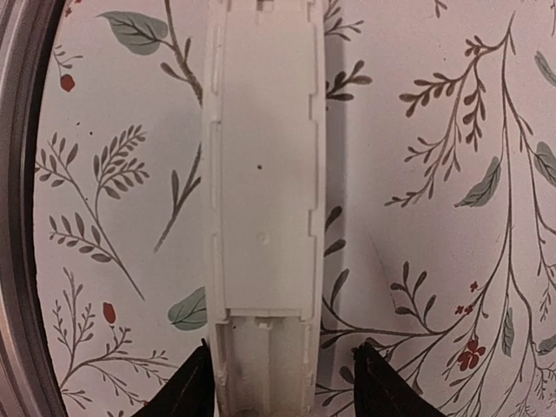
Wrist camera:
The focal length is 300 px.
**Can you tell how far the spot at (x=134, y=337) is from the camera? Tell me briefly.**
Estimated at 93mm.

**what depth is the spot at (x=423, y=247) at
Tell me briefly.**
About 92mm.

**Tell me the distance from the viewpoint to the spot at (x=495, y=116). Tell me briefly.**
Roughly 88mm.

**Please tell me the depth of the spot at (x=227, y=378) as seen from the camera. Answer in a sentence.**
The camera is 78mm from the spot at (x=227, y=378).

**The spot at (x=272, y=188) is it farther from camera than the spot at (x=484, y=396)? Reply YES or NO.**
NO

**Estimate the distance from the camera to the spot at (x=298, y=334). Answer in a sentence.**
Its depth is about 76mm.

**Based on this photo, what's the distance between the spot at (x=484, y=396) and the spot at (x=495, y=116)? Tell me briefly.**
129mm

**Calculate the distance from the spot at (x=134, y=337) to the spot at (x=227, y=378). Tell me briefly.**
41mm or so.

